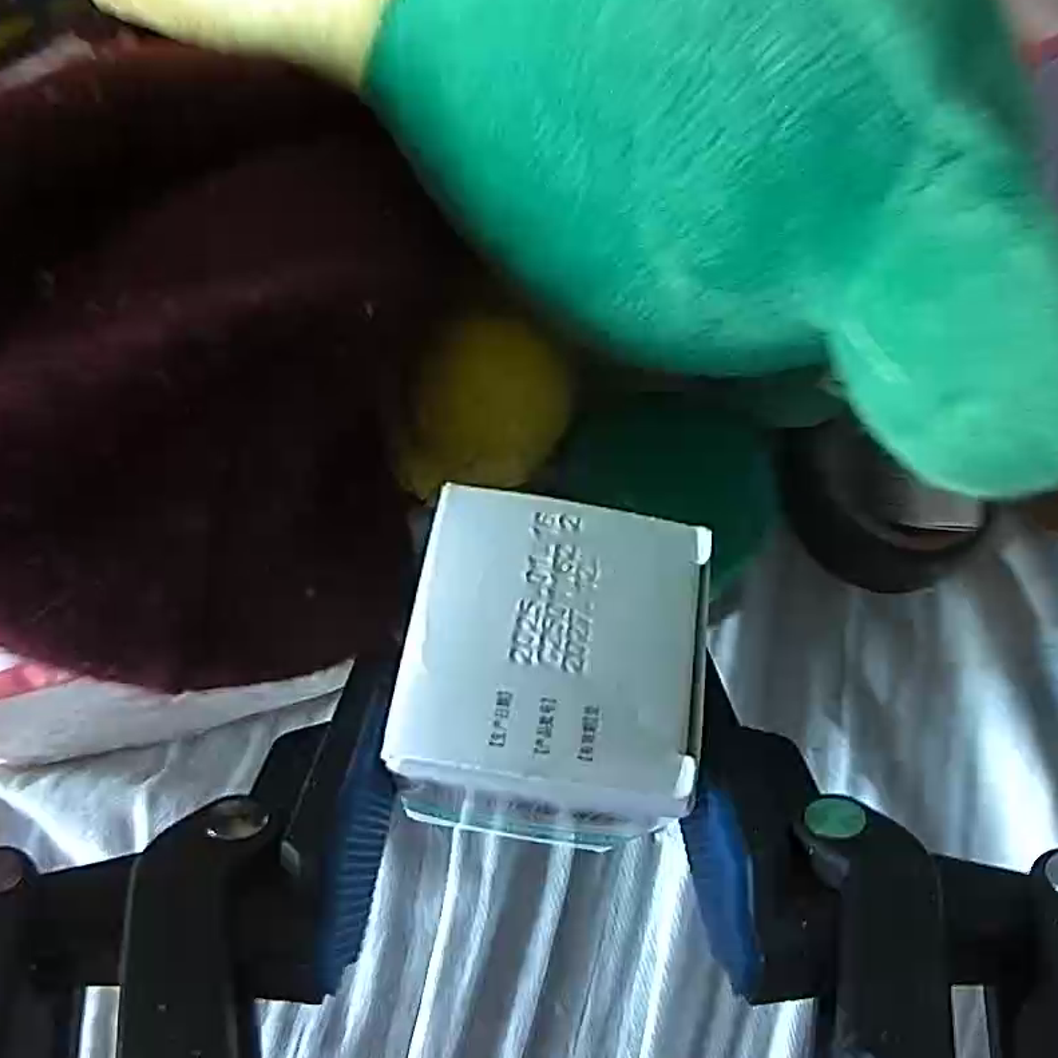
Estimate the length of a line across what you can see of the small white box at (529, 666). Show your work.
Real size ≈ 3.2 cm
Opposite edges: (404, 645), (701, 695)
Size in the image = sqrt((701 - 404)^2 + (695 - 645)^2) = 301 px
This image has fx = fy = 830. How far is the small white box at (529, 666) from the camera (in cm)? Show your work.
Depth = focal length * real size / size in the image = 830 * 3.2 / 301 = 8.8 cm
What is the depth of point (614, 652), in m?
0.087
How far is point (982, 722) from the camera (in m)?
0.123
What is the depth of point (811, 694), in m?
0.126
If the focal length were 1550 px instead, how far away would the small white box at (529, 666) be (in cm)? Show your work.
Depth = focal length * real size / size in the image = 1550 * 3.2 / 301 = 16.5 cm
